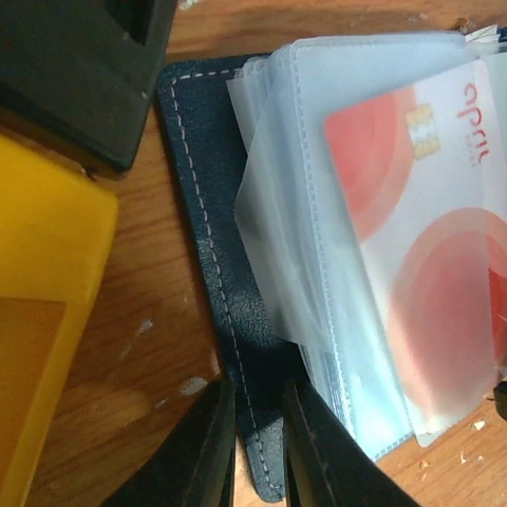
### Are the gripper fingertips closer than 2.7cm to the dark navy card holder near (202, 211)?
No

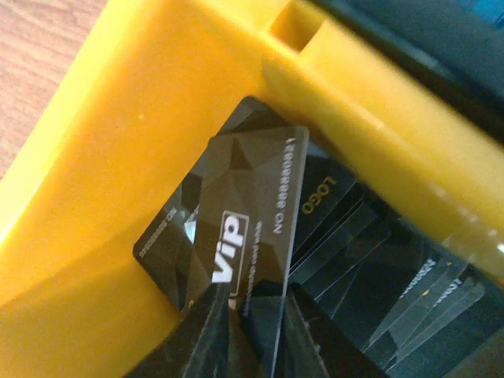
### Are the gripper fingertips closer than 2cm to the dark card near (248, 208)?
No

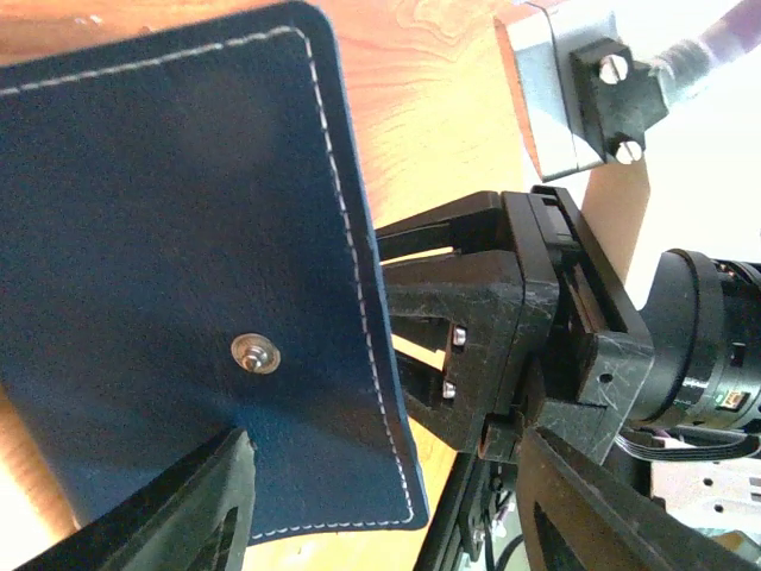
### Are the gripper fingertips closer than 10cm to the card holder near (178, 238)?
Yes

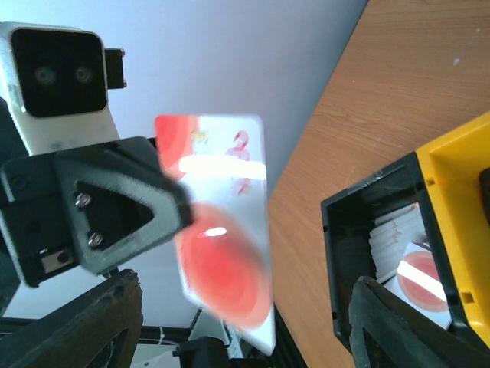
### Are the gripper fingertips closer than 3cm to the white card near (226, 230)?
Yes

